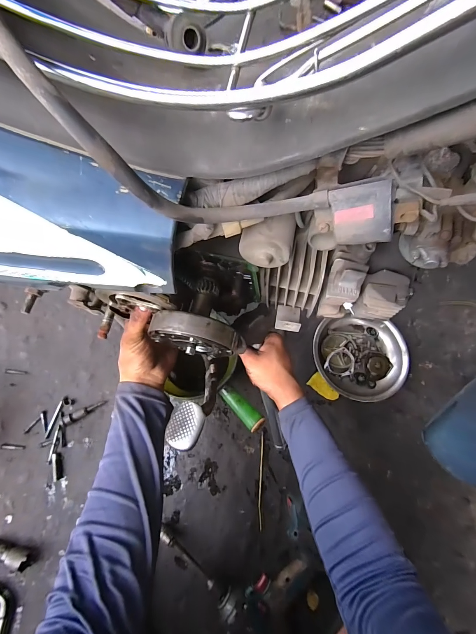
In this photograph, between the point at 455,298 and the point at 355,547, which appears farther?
the point at 455,298

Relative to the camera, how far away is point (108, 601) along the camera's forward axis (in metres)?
0.250

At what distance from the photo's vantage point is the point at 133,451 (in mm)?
324

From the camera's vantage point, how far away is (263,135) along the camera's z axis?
0.574 ft

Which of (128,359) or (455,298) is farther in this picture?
(455,298)

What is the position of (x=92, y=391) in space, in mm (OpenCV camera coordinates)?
(-314, 162, 603)

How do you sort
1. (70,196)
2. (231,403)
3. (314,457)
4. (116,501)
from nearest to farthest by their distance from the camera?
(70,196) < (116,501) < (314,457) < (231,403)

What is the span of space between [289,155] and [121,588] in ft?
1.279

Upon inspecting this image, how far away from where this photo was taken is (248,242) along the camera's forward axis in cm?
25.3

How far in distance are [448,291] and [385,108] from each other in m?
0.739

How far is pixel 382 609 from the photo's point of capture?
271mm

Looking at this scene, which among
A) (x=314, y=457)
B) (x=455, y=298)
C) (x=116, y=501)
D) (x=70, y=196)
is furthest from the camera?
(x=455, y=298)

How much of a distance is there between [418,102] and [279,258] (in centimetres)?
14.9

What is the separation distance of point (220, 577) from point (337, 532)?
1.032ft

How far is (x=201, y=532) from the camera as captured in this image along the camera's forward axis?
1.718ft

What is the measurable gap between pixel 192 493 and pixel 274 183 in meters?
0.574

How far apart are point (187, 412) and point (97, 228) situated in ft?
0.710

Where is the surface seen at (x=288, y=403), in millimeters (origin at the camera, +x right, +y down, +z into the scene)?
(69, 120, 382)

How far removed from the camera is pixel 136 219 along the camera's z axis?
0.198 metres

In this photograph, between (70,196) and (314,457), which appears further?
(314,457)

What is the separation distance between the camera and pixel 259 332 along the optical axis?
414 millimetres

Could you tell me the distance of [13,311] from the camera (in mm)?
660

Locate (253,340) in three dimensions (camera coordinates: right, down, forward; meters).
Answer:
(0.024, 0.036, 0.417)
